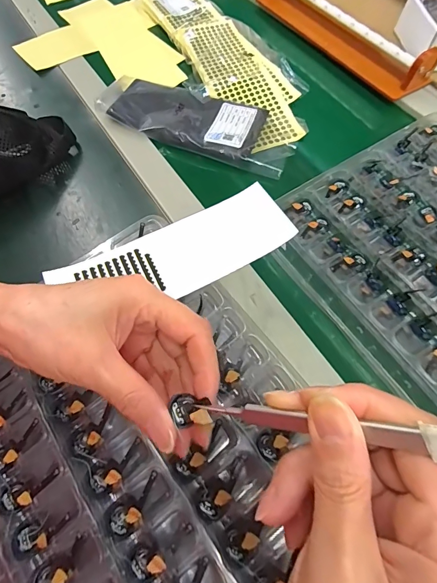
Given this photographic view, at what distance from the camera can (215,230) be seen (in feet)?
0.979

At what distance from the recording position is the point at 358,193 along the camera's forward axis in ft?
1.295

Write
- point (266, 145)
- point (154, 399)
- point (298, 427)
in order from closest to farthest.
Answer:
1. point (298, 427)
2. point (154, 399)
3. point (266, 145)

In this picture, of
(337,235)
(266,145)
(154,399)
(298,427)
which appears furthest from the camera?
(266,145)

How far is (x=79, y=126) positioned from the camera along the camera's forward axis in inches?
16.99

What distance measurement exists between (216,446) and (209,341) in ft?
0.287

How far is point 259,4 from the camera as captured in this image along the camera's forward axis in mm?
547

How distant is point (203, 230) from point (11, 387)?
0.183 metres

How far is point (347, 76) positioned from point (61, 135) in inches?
17.23

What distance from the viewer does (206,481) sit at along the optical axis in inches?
10.10

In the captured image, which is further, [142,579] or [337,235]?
[337,235]

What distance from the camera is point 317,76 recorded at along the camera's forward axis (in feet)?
1.836

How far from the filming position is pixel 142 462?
251 millimetres

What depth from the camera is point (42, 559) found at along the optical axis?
0.239 m

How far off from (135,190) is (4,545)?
315mm

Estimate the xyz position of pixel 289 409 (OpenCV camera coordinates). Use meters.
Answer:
(0.028, 0.047, 0.176)

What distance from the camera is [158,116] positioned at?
43.4 cm

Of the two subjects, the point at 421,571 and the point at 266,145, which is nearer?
the point at 421,571

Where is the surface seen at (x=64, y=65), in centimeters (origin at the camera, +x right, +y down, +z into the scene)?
(-22.8, -33.4, 47.0)

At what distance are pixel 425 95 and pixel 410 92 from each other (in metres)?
0.019

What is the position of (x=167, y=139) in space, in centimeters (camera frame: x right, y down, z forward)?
(-6.5, -19.1, 43.0)

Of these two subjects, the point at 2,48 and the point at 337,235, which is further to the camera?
the point at 2,48

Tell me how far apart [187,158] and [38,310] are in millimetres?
314
